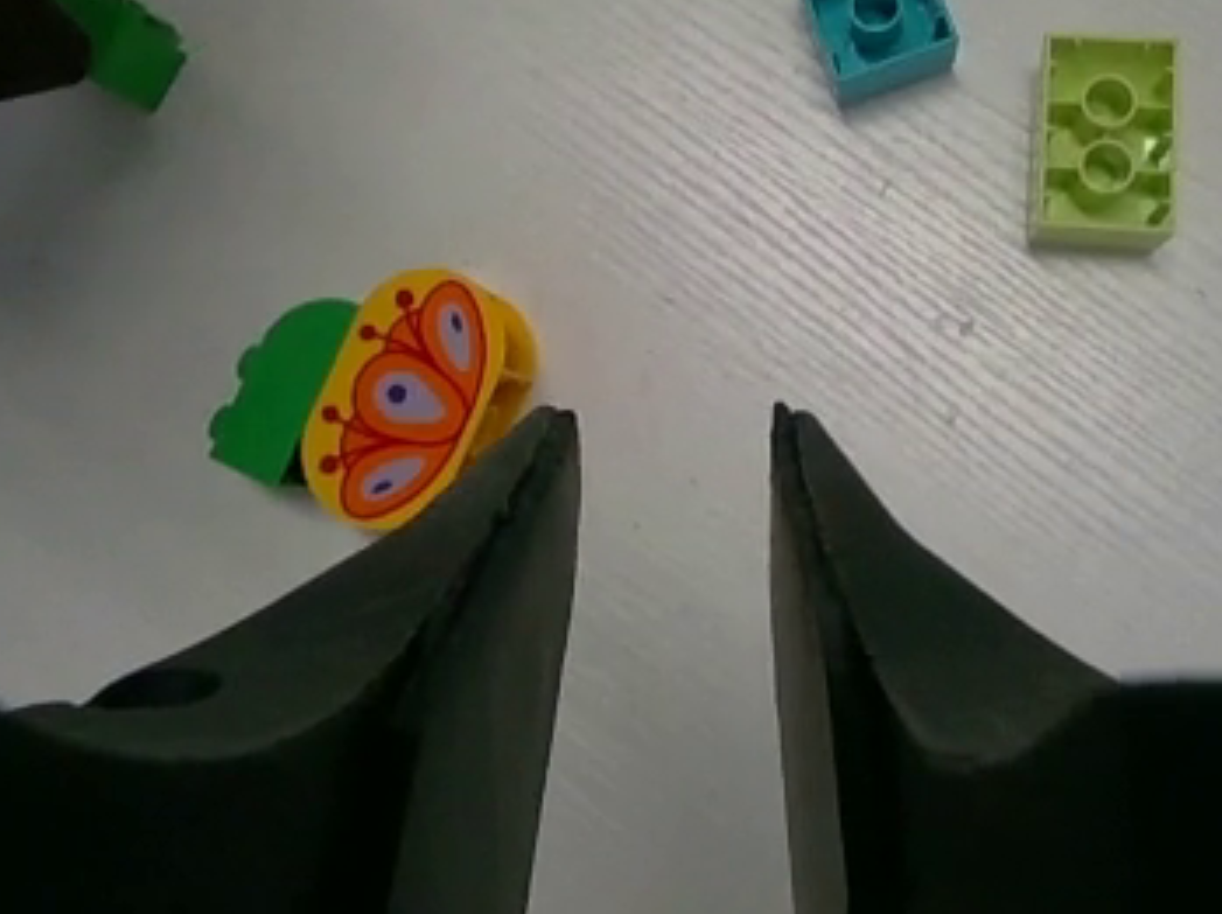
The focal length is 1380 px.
Shifting my gaze from the oblong lime brick @ (1104, 141) to the small cyan brick @ (870, 12) in this shot, do my eyes move right or left?
Left
After turning this image a quarter turn clockwise, is the small cyan brick @ (870, 12) below or above the oblong lime brick @ (1104, 141)?
Above
